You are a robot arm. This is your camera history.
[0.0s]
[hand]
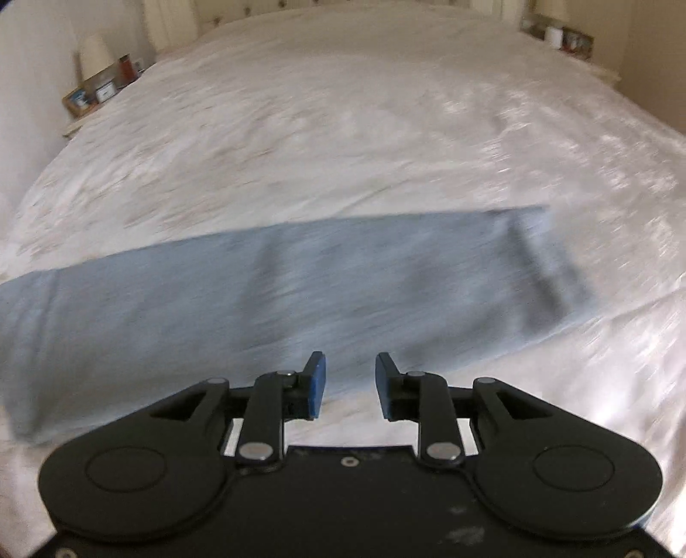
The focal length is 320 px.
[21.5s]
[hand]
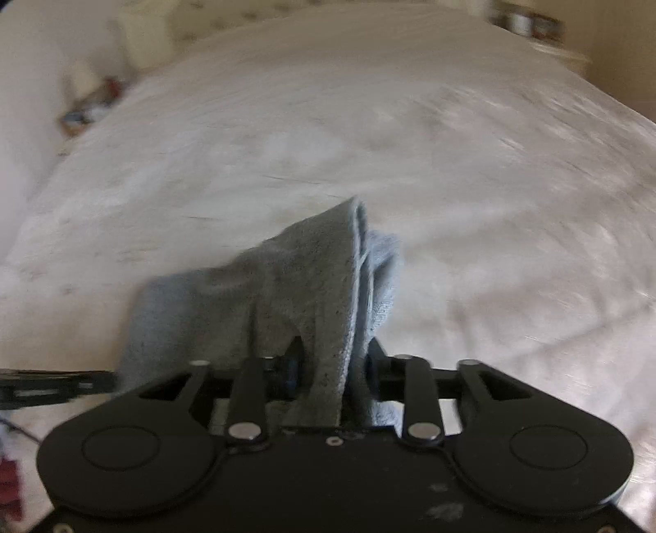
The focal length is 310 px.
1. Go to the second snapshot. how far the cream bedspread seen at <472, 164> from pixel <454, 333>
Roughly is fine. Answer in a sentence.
In the real scene, the cream bedspread seen at <472, 164> and pixel <454, 333> are separated by 23 centimeters, point to point.
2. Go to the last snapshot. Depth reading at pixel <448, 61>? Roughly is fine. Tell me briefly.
Looking through the camera, pixel <448, 61> is about 53 centimeters away.
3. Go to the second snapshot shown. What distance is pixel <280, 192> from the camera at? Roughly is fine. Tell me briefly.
The distance from the camera to pixel <280, 192> is 37 centimeters.
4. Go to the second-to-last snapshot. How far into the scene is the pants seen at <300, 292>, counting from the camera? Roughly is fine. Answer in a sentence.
Looking through the camera, the pants seen at <300, 292> are about 23 centimeters away.
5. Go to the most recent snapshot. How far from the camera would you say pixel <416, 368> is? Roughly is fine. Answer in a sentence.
By my estimate, pixel <416, 368> is 9 centimeters from the camera.
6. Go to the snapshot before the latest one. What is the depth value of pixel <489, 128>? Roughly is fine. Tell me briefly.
Pixel <489, 128> appears at a camera distance of 38 centimeters.
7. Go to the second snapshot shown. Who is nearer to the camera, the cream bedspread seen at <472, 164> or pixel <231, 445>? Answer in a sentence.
Between pixel <231, 445> and the cream bedspread seen at <472, 164>, the nearer to the camera turns out to be pixel <231, 445>.
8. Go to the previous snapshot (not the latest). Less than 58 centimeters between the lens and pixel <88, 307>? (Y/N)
Y
